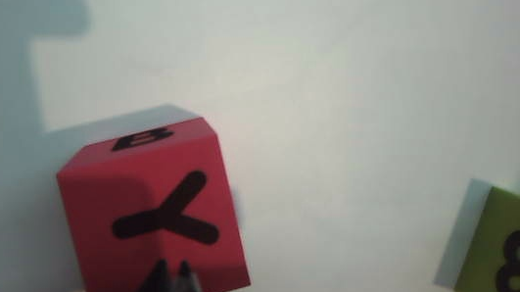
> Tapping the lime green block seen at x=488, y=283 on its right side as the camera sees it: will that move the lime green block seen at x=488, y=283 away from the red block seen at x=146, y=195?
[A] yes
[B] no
B
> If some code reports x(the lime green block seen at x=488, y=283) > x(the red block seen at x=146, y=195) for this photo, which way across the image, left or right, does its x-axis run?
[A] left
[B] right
B
